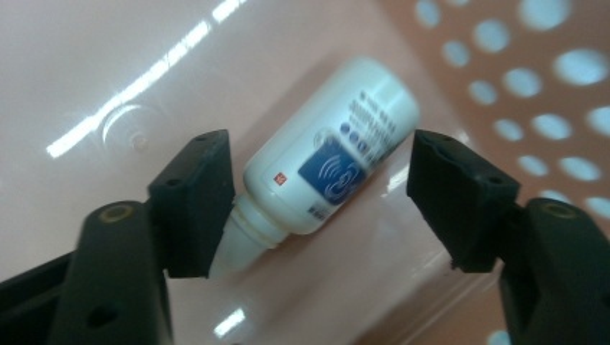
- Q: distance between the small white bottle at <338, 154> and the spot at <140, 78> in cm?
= 7.3
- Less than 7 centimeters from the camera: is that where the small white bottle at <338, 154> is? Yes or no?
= No
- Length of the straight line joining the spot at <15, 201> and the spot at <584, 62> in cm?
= 16.9
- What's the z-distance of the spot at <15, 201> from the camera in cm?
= 10.8
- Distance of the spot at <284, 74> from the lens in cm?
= 11.1
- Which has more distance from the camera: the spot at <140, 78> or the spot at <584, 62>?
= spot at <140, 78>
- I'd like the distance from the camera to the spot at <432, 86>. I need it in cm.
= 11.4
